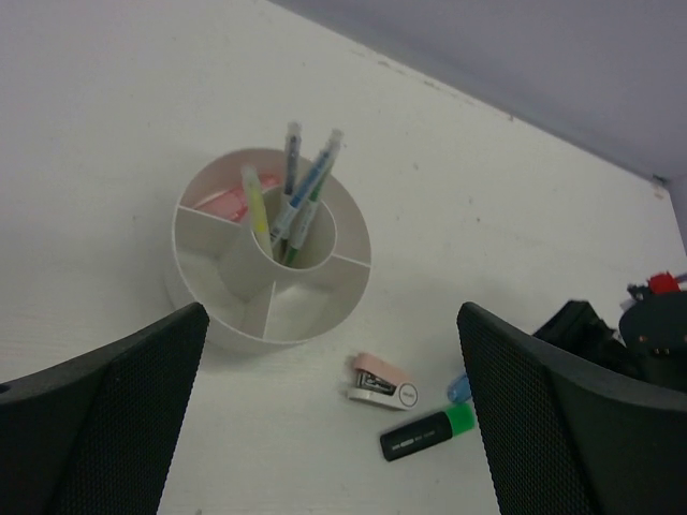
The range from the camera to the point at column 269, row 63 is 46.2 cm.
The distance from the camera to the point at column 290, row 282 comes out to 28.9 cm.
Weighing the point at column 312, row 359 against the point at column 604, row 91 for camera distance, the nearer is the point at column 312, row 359.
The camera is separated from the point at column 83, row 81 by 35.9 cm.
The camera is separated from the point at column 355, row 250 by 33.8 cm.
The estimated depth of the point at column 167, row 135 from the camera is 38.1 cm.
